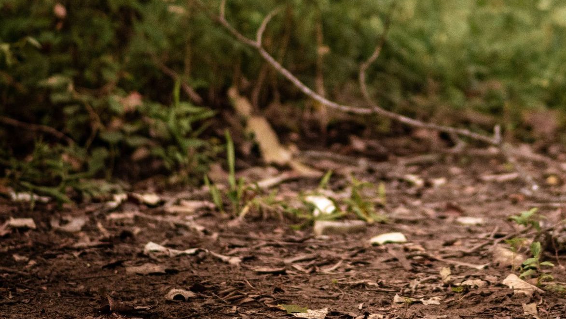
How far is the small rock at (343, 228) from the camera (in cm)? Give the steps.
Endpoints: (313, 228), (365, 227)
Actual size ≈ 26.7 cm
Apparent size = sqrt((365 - 313)^2 + (228 - 227)^2) = 52 px
Focal length ≈ 1790 px
Depth = focal length * actual size / apparent size = 1790 * 26.7 / 52 = 919.1 cm
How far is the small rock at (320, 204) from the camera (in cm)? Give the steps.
Endpoints: (305, 202), (334, 202)
Actual size ≈ 15.5 cm
Apparent size = 334 - 305 = 29 px
Depth = focal length * actual size / apparent size = 1790 * 15.5 / 29 = 956.7 cm
